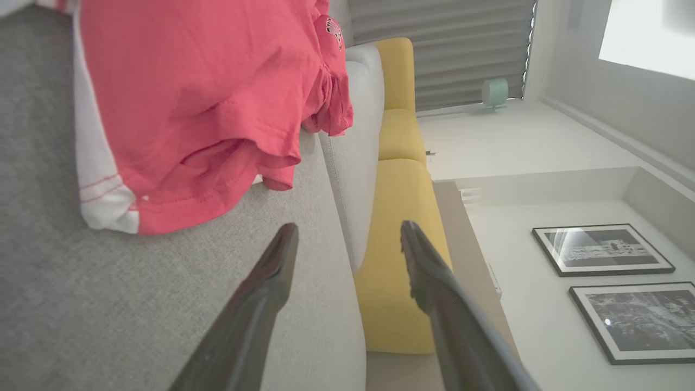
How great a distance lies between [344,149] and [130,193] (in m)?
0.613

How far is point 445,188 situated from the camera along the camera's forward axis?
6.508ft

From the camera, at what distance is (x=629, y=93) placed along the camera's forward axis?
6.968 feet

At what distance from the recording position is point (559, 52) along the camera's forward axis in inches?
117.58

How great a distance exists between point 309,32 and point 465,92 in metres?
3.938

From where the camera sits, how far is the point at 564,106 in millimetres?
2887

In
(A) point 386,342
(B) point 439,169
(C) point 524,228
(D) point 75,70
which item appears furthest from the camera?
(B) point 439,169

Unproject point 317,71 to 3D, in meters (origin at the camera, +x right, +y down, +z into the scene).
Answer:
(-0.022, -0.102, 0.199)

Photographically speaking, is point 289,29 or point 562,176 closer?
point 289,29

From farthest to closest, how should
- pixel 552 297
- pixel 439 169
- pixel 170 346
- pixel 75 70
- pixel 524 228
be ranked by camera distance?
pixel 439 169
pixel 524 228
pixel 552 297
pixel 170 346
pixel 75 70

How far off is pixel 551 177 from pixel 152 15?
2434 millimetres

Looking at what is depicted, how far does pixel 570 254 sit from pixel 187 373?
208.1 cm

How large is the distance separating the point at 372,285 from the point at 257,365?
2.940 ft

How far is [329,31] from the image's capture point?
0.852ft

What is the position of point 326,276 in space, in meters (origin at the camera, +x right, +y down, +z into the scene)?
(-0.028, 0.095, 0.361)

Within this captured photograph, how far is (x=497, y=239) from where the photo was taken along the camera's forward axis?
1815mm

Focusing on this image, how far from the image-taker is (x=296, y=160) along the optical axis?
0.633 ft

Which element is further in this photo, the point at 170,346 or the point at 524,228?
the point at 524,228

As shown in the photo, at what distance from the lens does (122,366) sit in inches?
4.42

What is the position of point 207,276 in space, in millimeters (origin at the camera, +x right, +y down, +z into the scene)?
(-85, 42, 159)

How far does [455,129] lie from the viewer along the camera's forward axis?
114.54 inches

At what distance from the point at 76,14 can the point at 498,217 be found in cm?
228.2
